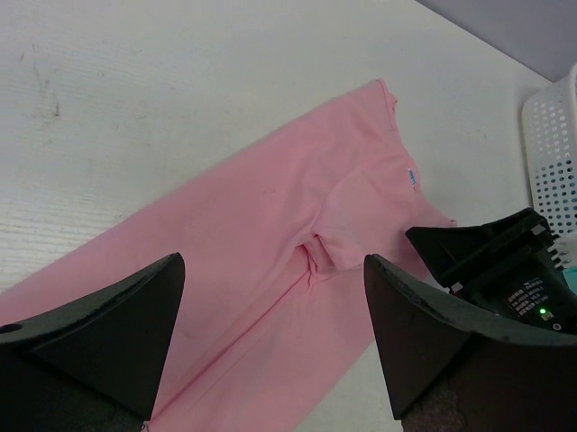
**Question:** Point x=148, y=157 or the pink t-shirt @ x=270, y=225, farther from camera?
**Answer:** the pink t-shirt @ x=270, y=225

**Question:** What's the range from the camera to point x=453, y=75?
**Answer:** 52.3 cm

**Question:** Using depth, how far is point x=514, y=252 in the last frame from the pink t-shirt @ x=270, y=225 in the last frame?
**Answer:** 20.9 cm

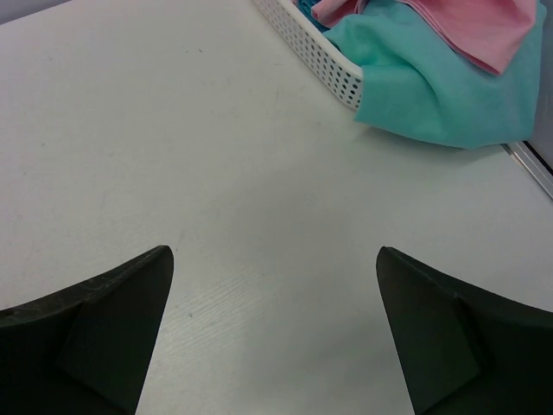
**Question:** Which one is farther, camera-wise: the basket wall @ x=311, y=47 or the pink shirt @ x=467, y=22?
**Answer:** the basket wall

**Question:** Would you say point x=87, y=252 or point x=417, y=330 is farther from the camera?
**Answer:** point x=87, y=252

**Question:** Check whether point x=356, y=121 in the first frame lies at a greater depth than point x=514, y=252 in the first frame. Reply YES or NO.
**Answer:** YES

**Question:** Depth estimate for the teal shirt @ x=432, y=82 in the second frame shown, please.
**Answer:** 30.9 cm

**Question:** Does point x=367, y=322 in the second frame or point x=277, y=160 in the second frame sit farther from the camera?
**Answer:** point x=277, y=160 in the second frame

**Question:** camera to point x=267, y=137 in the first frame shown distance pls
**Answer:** 34.7 cm

